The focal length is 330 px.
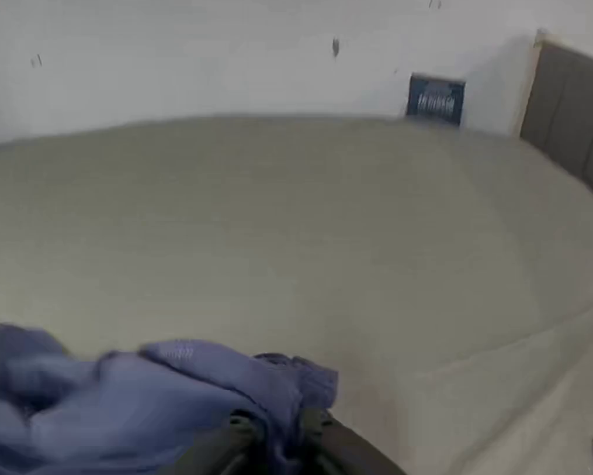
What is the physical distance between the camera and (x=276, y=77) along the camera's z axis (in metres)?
0.89

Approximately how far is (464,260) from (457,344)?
0.17 m

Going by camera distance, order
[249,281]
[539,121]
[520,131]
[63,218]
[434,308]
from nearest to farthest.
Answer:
[434,308]
[249,281]
[63,218]
[539,121]
[520,131]

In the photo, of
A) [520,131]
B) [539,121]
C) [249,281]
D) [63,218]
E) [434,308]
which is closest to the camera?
[434,308]

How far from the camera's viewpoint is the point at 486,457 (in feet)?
0.80

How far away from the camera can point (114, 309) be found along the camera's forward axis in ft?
1.33

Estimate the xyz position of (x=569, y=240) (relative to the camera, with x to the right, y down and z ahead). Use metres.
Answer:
(0.504, -0.004, 0.479)

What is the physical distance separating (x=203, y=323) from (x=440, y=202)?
0.49 m

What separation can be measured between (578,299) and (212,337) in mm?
525

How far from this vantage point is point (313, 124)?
94.6cm

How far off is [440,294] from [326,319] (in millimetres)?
162

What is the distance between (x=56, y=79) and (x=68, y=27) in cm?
18.5

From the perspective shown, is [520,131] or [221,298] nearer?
[221,298]

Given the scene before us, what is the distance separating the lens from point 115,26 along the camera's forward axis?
2.535 ft

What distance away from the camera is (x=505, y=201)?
0.60 metres

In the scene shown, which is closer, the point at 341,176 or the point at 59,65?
the point at 341,176

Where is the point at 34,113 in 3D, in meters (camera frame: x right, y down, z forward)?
(-0.940, -0.467, 0.905)

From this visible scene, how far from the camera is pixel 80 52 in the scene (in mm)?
806

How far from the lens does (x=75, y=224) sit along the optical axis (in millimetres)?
588

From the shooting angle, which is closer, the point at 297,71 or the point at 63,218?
the point at 63,218

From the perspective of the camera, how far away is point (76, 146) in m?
0.97

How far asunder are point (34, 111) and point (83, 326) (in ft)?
3.34

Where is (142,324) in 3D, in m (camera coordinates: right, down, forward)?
(-0.198, 0.111, 0.388)
